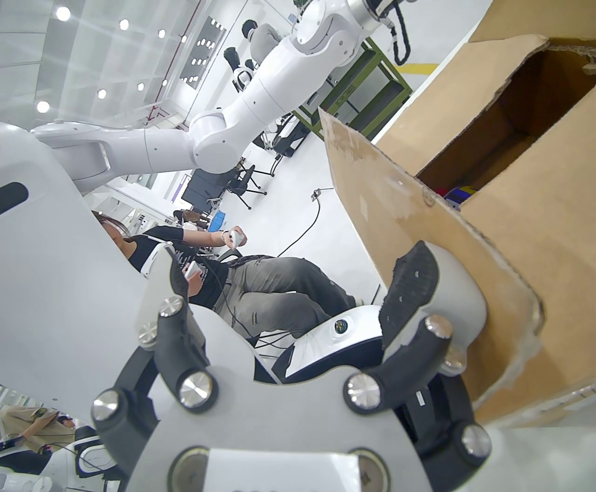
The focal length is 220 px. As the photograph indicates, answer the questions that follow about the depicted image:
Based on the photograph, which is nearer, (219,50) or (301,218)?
(301,218)

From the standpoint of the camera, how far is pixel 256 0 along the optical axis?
434.9cm

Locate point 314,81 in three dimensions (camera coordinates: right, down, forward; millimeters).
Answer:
(51, -287, 382)

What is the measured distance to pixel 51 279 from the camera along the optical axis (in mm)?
246

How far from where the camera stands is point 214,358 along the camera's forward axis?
1.196 feet

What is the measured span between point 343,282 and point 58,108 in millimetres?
5272

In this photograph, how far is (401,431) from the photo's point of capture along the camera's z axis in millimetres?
50

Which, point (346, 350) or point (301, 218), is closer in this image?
point (346, 350)

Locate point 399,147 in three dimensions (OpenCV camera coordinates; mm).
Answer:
(133, -110, 250)

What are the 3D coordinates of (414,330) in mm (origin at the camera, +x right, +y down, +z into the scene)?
(43, 29, 71)

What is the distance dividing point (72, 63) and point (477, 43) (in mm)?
5369

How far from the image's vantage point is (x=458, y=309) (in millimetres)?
70

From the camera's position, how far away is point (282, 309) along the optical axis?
86.1 centimetres

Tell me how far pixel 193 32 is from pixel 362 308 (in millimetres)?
6614

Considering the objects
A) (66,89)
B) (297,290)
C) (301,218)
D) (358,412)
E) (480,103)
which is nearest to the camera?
(358,412)

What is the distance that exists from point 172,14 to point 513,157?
21.628 feet

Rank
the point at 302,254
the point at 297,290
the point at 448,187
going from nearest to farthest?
the point at 448,187, the point at 297,290, the point at 302,254

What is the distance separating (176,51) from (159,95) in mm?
1079

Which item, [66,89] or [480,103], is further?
[66,89]

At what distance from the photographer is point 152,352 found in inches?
3.16

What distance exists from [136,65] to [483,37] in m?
6.209

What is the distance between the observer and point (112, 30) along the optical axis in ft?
11.238

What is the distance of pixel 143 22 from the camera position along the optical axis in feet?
12.481
